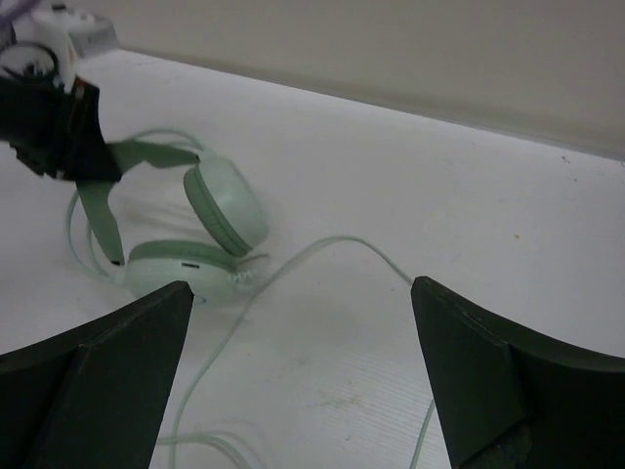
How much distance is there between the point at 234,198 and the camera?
1.165 feet

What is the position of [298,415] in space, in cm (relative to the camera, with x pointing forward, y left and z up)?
(38.1, 1.6, -17.6)

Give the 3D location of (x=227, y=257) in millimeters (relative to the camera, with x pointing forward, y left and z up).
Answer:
(369, 83, -19)

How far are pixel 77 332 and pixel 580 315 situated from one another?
19.22 inches

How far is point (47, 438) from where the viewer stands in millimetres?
70

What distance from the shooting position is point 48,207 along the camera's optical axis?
1.821ft

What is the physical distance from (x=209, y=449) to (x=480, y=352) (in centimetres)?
35.8

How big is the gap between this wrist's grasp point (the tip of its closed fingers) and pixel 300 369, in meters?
0.284

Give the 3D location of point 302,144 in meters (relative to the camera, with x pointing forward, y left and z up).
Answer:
(0.605, 0.019, 0.146)

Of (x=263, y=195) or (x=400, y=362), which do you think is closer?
(x=400, y=362)

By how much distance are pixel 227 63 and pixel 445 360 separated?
0.749 m

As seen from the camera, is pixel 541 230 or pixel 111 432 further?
pixel 541 230

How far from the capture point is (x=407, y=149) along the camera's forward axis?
0.588m

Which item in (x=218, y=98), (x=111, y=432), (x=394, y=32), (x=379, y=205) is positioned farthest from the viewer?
(x=218, y=98)

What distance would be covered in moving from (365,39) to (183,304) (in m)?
0.577

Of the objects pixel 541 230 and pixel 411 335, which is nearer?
pixel 411 335

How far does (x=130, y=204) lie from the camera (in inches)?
21.70

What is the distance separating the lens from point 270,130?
627mm

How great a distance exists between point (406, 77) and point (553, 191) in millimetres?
280

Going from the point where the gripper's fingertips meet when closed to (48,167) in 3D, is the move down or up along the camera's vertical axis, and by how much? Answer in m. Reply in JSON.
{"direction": "up", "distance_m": 0.085}

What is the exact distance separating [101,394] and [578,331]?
18.63 inches

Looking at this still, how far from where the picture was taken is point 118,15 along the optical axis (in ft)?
2.420

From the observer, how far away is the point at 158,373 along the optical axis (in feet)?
0.386

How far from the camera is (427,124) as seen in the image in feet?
2.022

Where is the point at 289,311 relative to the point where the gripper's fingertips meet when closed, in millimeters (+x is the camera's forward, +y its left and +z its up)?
(296, 24, -66)

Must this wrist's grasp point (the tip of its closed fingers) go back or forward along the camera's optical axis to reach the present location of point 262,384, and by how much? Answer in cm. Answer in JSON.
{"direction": "forward", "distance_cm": 25.1}

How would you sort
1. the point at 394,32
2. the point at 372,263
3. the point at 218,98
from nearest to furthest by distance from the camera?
the point at 372,263
the point at 394,32
the point at 218,98
